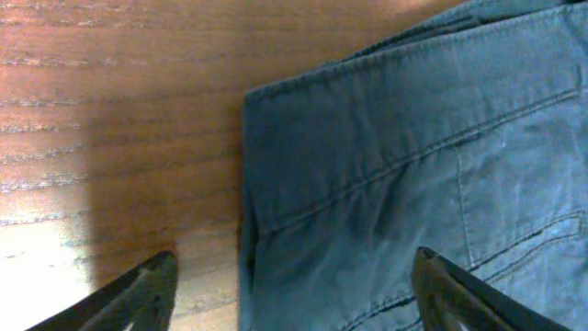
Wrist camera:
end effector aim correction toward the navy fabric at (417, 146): Right by 5.8 centimeters, then up by 2.2 centimeters.
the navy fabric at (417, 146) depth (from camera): 13.6 centimeters.
